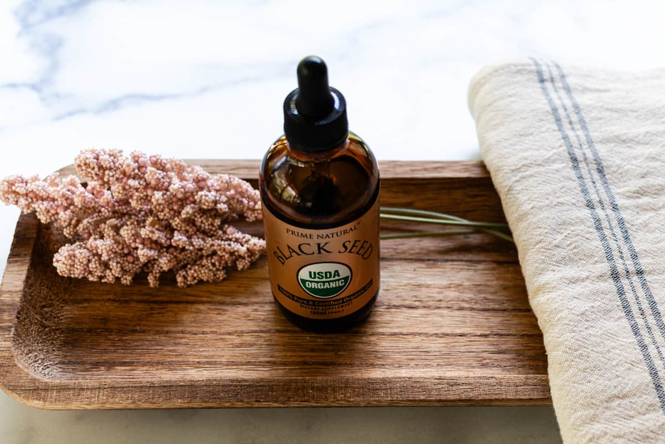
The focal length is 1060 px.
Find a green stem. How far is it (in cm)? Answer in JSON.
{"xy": [446, 218], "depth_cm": 52.0}
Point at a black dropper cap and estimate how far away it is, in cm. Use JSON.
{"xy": [315, 110], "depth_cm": 38.9}
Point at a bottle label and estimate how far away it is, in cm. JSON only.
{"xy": [323, 265], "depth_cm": 43.1}
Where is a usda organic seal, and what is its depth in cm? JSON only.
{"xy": [325, 279], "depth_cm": 43.7}
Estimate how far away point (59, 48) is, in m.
0.657
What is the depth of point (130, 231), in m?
0.476
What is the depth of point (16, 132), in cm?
61.2
